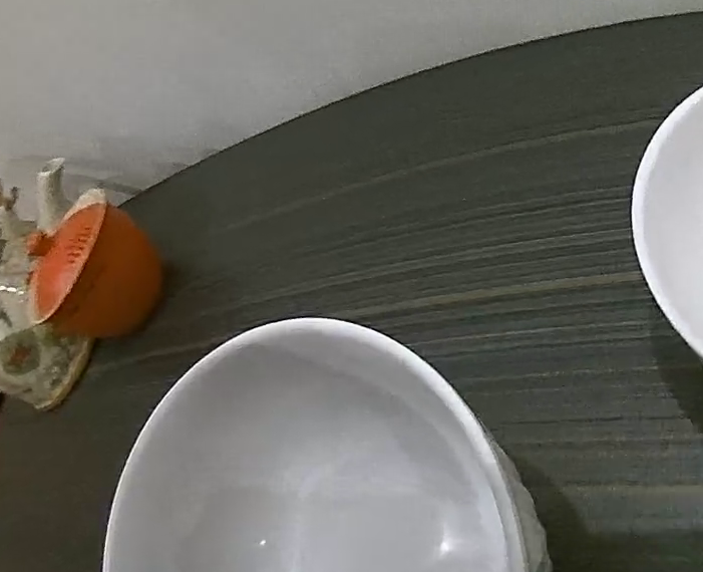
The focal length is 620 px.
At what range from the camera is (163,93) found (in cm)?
38.6

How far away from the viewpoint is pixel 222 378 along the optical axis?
0.146 meters

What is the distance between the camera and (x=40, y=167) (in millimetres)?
468

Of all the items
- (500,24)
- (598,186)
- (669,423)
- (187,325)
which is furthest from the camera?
(187,325)

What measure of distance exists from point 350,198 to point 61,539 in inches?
10.97

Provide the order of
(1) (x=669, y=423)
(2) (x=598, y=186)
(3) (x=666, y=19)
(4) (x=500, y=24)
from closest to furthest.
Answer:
(1) (x=669, y=423) < (2) (x=598, y=186) < (3) (x=666, y=19) < (4) (x=500, y=24)

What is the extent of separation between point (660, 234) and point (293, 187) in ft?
0.776

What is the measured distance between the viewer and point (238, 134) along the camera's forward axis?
1.350ft

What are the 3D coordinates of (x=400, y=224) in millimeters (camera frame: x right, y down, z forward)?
(21, -28, 279)

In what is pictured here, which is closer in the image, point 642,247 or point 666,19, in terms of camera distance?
point 642,247

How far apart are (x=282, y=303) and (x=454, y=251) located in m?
0.094

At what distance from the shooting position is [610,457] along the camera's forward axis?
0.173 m

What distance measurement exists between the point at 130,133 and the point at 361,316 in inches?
10.49

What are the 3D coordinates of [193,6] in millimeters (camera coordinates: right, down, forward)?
(-97, -160, 320)

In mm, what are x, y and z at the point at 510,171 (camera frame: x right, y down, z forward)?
(65, -50, 256)

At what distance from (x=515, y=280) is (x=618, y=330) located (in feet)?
0.153

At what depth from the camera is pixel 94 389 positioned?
394 millimetres

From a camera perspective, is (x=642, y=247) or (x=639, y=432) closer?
(x=642, y=247)

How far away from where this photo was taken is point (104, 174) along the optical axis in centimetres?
47.2

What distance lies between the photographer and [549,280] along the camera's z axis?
218 millimetres

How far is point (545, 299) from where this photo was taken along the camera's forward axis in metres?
0.216

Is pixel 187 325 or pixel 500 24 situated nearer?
pixel 500 24

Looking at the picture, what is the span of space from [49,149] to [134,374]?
0.218m
